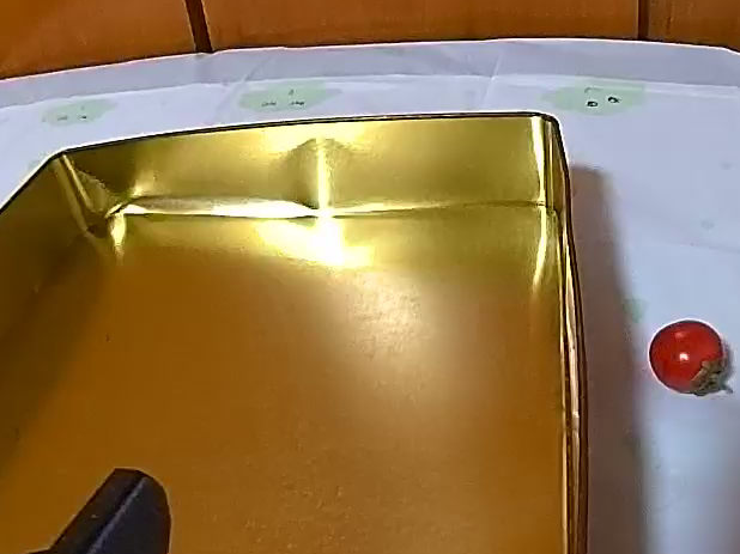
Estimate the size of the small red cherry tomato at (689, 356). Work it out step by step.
Real size ≈ 2.7 cm
Opposite edges: (689, 320), (689, 393)
Size in pixels = 393 - 320 = 73 px
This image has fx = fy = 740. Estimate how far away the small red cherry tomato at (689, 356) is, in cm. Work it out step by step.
Distance from the camera = focal length × real size / size in pixels = 740 × 2.7 / 73 = 27.4 cm
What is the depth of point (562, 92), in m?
0.47
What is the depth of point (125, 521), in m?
0.09
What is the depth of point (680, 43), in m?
0.55
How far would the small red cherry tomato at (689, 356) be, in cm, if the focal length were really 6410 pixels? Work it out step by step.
Distance from the camera = focal length × real size / size in pixels = 6410 × 2.7 / 73 = 237.1 cm
